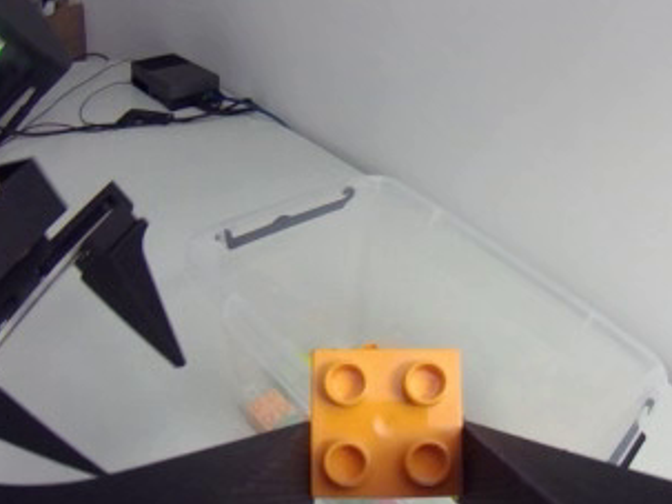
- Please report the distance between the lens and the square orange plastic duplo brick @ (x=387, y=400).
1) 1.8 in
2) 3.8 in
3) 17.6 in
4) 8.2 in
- 2
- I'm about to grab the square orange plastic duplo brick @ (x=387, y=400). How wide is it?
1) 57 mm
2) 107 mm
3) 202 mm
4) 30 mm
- 4
